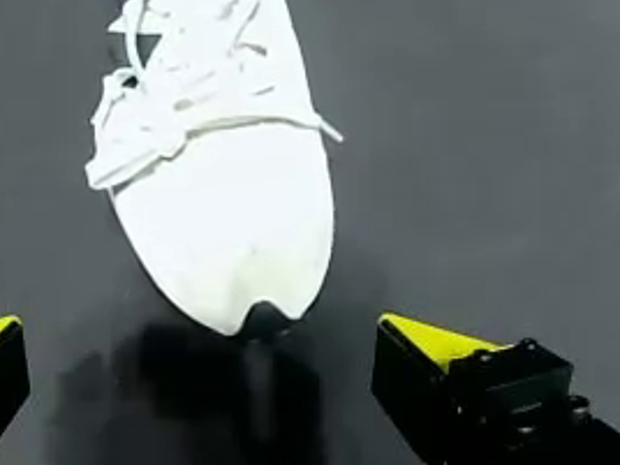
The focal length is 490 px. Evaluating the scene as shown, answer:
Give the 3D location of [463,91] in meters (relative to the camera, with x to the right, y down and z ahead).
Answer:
(0.100, -0.084, 0.289)

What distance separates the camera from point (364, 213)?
10.35 inches

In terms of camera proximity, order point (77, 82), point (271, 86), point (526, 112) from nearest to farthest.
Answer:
point (271, 86), point (77, 82), point (526, 112)

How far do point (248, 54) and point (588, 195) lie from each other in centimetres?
23.6

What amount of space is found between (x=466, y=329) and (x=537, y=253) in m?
0.065

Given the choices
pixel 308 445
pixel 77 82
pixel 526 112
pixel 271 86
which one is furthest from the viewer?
pixel 526 112

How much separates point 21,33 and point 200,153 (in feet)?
0.587

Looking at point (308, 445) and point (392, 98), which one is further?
point (392, 98)

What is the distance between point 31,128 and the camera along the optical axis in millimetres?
246

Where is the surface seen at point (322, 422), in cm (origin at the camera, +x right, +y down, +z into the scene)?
(1.0, 9.6, 23.6)

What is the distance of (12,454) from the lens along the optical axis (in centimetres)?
20.6

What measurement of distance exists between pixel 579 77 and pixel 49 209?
36.1 cm

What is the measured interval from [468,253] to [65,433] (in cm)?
23.3

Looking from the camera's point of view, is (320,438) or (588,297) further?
(588,297)

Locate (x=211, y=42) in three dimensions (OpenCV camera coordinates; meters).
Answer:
(-0.041, -0.082, 0.197)

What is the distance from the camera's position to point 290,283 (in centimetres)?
19.7

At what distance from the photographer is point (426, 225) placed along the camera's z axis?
10.48 inches

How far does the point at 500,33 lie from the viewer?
0.306 metres

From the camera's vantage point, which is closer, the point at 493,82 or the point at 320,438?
the point at 320,438

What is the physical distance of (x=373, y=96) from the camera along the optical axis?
0.918ft

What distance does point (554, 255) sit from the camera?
27.4cm

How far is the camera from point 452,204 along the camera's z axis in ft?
0.890

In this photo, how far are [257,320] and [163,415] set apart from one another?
8.2 cm
